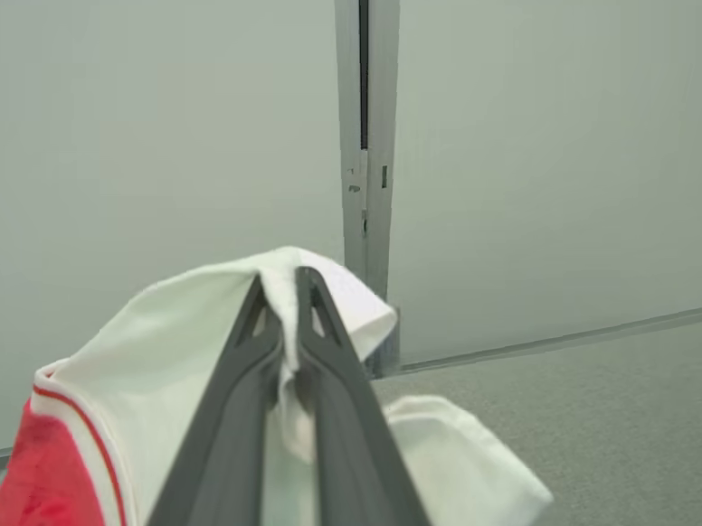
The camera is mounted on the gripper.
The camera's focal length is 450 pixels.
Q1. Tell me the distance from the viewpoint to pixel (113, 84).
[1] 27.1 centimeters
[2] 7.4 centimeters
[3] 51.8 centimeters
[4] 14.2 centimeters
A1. 3

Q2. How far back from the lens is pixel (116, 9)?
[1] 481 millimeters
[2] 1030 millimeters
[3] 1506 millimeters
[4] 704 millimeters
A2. 1

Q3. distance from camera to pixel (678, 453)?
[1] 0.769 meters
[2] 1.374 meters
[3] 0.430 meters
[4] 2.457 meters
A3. 3

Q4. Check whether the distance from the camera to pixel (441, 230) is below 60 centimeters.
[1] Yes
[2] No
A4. 2

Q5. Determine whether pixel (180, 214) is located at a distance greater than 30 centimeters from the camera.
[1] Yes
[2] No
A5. 1

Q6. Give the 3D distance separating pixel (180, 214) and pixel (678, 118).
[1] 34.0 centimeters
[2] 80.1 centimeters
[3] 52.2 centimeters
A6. 2

